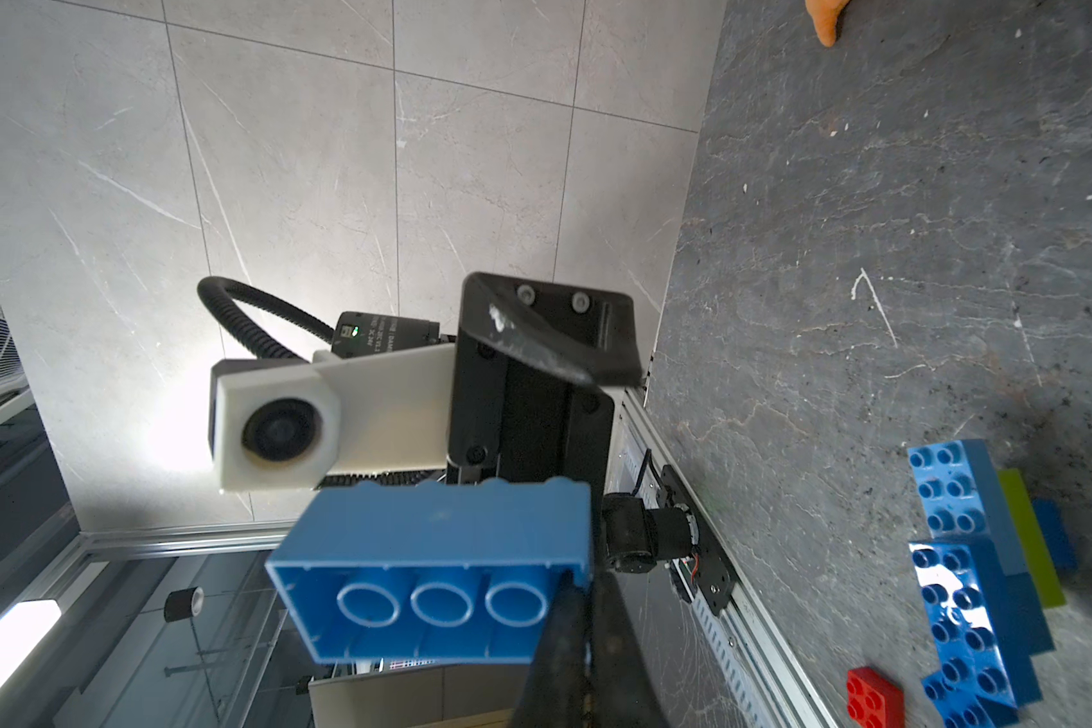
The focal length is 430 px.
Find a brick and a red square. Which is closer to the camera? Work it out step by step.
Brick: pixel (433, 559), depth ≈ 9.6 cm
Red square: pixel (874, 694), depth ≈ 32.0 cm
Compare the depths: 9.6 < 32.0
Closer: brick
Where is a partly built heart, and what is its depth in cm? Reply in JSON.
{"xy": [981, 591], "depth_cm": 20.7}
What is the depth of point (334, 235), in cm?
69.8
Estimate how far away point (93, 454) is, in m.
0.767
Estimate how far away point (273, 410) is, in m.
0.138
